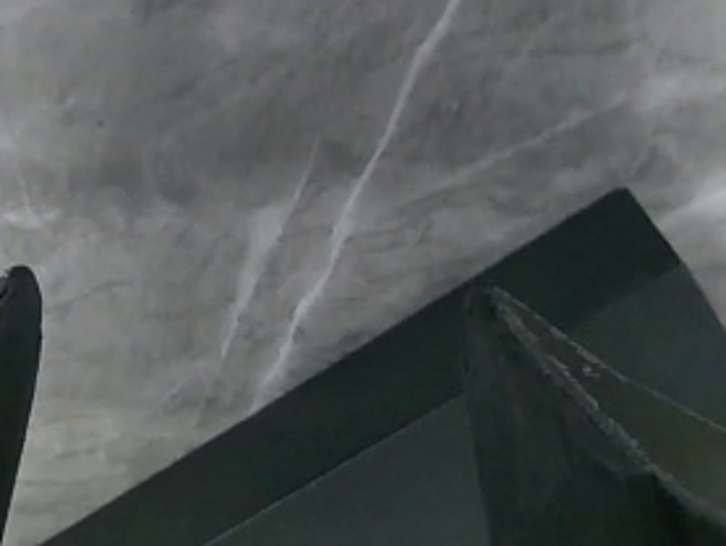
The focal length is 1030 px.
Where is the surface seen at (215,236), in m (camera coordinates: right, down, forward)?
(-0.027, -0.007, 0.182)

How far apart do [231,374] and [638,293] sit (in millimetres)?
78

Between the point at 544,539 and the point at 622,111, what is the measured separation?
9.3cm

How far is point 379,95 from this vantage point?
0.171 m

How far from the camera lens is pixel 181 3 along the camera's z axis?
15.7 centimetres

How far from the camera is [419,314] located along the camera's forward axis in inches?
7.81

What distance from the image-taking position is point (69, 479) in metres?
0.209

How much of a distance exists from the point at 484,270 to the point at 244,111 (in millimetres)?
57

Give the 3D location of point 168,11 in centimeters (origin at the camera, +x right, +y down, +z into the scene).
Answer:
(-3.1, -4.1, 15.7)

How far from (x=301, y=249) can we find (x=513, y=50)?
2.02 inches

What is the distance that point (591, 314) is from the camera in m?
0.173

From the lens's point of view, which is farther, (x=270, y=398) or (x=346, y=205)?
(x=270, y=398)

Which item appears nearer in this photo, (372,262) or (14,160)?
(14,160)

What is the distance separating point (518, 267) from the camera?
19.1 cm

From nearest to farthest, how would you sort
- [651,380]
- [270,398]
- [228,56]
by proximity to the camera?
[228,56] → [651,380] → [270,398]

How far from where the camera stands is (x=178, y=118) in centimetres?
16.8

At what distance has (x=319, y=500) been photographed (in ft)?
0.612

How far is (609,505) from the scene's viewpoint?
0.087 m

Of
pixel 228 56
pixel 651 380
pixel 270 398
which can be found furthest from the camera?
pixel 270 398

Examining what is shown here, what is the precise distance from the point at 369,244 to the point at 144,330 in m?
0.045

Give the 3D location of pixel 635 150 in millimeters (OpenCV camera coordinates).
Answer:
(49, -22, 185)

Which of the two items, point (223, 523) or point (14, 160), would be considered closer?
point (14, 160)
